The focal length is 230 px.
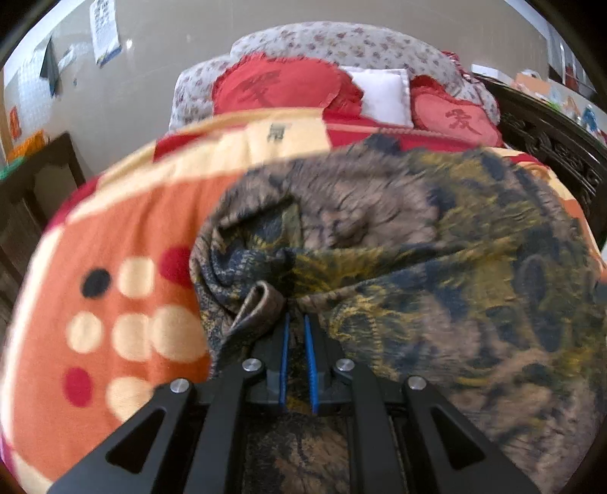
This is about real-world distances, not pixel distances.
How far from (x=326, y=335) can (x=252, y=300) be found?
0.119ft

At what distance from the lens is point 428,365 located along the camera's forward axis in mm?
89

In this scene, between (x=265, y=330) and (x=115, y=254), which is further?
(x=115, y=254)

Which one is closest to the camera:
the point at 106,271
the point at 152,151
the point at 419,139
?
the point at 106,271

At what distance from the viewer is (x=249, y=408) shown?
0.063m

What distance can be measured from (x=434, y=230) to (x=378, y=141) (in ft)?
0.333

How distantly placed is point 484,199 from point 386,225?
0.101 metres

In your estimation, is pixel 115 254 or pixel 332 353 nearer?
pixel 332 353

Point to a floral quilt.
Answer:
(341, 41)

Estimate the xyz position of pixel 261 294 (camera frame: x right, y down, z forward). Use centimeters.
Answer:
(-1.5, 1.6, 10.6)

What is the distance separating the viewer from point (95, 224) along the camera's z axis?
0.166 m

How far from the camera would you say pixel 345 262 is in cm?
11.7

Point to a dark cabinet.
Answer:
[30,198]

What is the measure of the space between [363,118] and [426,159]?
0.734ft

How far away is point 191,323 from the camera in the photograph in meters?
0.111

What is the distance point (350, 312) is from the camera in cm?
11.1

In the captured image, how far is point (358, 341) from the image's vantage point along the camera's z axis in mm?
103

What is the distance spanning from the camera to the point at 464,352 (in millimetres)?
89

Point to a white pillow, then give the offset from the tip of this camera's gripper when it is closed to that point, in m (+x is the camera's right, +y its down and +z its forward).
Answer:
(383, 95), offset (0.255, -0.504, 0.376)

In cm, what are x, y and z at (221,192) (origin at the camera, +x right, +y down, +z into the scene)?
(-5.5, -5.0, 16.4)

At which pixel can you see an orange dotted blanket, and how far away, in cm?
[125,304], 11.9 cm
